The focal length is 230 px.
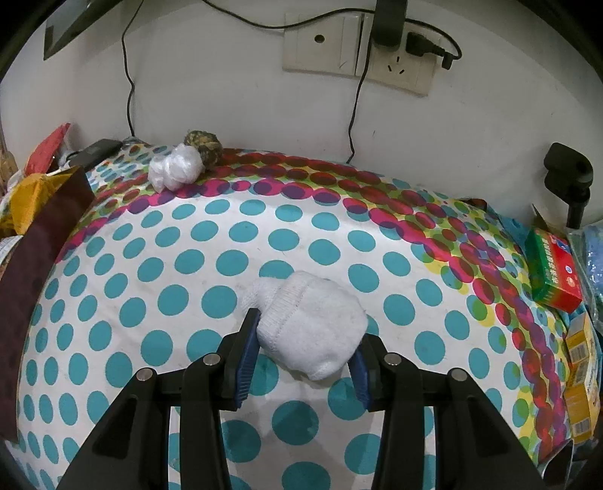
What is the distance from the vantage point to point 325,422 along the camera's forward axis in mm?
97

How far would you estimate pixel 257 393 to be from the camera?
0.107 m

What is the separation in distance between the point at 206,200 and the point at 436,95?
0.916ft

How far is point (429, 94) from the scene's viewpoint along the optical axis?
0.602 feet

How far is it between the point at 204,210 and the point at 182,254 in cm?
5.6

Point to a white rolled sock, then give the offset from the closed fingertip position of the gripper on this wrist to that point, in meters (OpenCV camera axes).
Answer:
(311, 323), offset (0.004, -0.008, -0.034)

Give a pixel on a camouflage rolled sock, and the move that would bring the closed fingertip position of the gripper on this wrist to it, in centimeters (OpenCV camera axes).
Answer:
(203, 145), offset (-10.8, -15.9, 9.0)

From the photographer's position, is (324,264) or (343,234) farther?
(343,234)

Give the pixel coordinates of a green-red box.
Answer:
(554, 269)

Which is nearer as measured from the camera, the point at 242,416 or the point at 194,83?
the point at 242,416

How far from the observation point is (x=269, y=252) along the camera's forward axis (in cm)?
17.4

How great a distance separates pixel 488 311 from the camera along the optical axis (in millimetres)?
144

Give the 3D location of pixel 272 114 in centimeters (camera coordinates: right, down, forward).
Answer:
(-3.6, -18.2, 25.6)

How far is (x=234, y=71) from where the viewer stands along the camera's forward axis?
21.8 cm

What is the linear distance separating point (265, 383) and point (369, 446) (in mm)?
68

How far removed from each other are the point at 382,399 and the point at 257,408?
70 millimetres

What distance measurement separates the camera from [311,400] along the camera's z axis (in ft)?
0.347

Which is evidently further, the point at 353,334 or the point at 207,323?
the point at 207,323

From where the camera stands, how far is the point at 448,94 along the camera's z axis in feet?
0.569

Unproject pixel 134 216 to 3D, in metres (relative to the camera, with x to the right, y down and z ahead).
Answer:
(-0.173, -0.041, 0.194)
